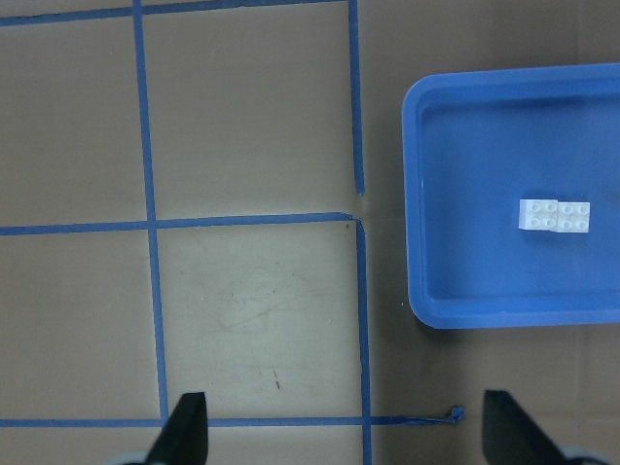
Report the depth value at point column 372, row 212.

about 506 millimeters

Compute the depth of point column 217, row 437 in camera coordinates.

about 542 millimeters

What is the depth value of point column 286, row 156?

about 508 millimeters

